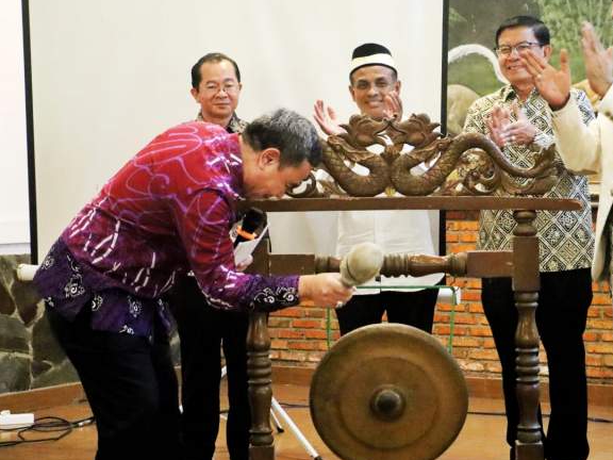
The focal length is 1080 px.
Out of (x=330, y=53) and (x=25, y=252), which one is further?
(x=25, y=252)

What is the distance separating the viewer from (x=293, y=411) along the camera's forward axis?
17.4 feet

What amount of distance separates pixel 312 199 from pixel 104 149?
1.75 m

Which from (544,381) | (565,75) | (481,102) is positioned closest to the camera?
(565,75)

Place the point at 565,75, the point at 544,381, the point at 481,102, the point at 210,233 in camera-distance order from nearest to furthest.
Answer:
the point at 210,233 → the point at 565,75 → the point at 481,102 → the point at 544,381

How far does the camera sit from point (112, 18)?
170 inches

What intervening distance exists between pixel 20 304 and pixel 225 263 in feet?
11.0

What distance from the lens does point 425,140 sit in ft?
9.26

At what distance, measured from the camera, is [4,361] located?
17.5 ft

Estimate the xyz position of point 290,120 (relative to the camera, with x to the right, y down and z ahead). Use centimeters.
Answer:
(-4, -24, 238)

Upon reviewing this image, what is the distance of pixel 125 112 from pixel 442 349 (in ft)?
6.63

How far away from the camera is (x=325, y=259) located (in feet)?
9.27

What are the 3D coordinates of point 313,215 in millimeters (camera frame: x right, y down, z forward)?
(26, -55, 4087)

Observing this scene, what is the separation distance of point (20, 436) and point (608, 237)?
3.00 m

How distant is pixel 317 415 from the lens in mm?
2800

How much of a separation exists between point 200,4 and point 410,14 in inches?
33.1

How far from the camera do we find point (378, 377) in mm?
2797

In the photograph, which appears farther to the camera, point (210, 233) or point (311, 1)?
point (311, 1)

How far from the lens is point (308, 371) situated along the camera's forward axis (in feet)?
19.7

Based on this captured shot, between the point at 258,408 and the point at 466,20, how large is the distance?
3.38 meters

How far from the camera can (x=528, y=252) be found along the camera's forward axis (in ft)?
9.00

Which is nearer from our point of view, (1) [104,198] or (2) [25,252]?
(1) [104,198]

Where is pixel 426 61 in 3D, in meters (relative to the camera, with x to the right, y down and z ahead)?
(0.46, -0.66, 4.16)
